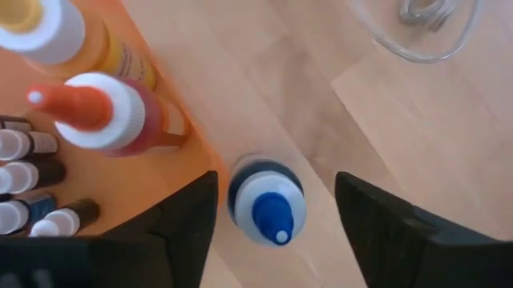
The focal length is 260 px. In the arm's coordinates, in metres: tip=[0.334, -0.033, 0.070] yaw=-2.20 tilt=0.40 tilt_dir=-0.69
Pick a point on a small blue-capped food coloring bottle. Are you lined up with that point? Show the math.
Small blue-capped food coloring bottle: at (267, 200)
Spot straight below the gripper: (281, 188)
Error right in the picture ≈ -0.007 m
Error up in the picture ≈ -0.002 m
Picture right, in the arm's axes = (cos(yaw), sin(yaw)) = (cos(-2.20), sin(-2.20)) = (-0.589, -0.808)
Picture up, in the arm's axes = (-sin(yaw), cos(yaw)) = (0.808, -0.589)
Move = error right × picture right + error up × picture up = -0.007 × (-0.589, -0.808) + (-0.002) × (0.808, -0.589) = (0.003, 0.007) m
New position = tip + move = (0.334, -0.033) + (0.003, 0.007) = (0.337, -0.026) m
Length of the move = √(0.003² + 0.007²) = 0.008 m
Lined up (within 0.02 m)? 0.008 < 0.02, so yes
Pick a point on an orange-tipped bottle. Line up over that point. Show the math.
Orange-tipped bottle: at (103, 112)
Spot straight below the gripper: (281, 188)
Error right in the picture ≈ -0.062 m
Error up in the picture ≈ 0.028 m
Picture right, in the arm's axes = (cos(yaw), sin(yaw)) = (cos(-2.20), sin(-2.20)) = (-0.589, -0.808)
Picture up, in the arm's axes = (-sin(yaw), cos(yaw)) = (0.808, -0.589)
Move = error right × picture right + error up × picture up = -0.062 × (-0.589, -0.808) + 0.028 × (0.808, -0.589) = (0.059, 0.034) m
New position = tip + move = (0.334, -0.033) + (0.059, 0.034) = (0.393, 0.001) m
Length of the move = √(0.059² + 0.034²) = 0.068 m
Already lined up (within 0.02 m)? 0.068 ≥ 0.02, so no
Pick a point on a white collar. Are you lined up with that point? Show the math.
White collar: at (56, 31)
Spot straight below the gripper: (281, 188)
Error right in the picture ≈ -0.081 m
Error up in the picture ≈ 0.056 m
Picture right, in the arm's axes = (cos(yaw), sin(yaw)) = (cos(-2.20), sin(-2.20)) = (-0.589, -0.808)
Picture up, in the arm's axes = (-sin(yaw), cos(yaw)) = (0.808, -0.589)
Move = error right × picture right + error up × picture up = -0.081 × (-0.589, -0.808) + 0.056 × (0.808, -0.589) = (0.093, 0.032) m
New position = tip + move = (0.334, -0.033) + (0.093, 0.032) = (0.427, -0.001) m
Length of the move = √(0.093² + 0.032²) = 0.098 m
Lined up (within 0.02 m)? 0.098 ≥ 0.02, so no
